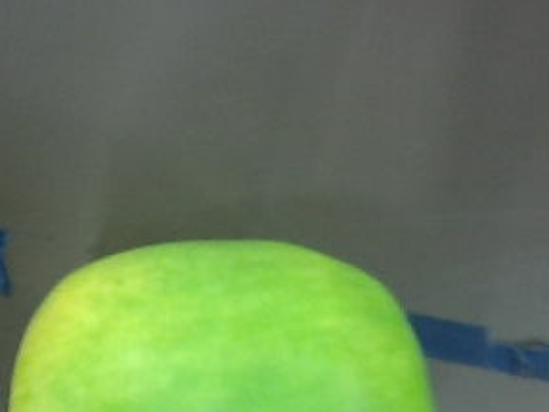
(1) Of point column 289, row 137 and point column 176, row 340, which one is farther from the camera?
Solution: Point column 289, row 137.
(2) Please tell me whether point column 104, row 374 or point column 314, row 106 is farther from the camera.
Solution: Point column 314, row 106.
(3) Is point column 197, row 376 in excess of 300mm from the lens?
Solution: No.
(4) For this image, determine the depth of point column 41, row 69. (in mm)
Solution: 192mm.
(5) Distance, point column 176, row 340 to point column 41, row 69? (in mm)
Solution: 72mm.
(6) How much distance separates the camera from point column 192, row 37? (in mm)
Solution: 197mm.
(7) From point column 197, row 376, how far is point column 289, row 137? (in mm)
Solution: 71mm.
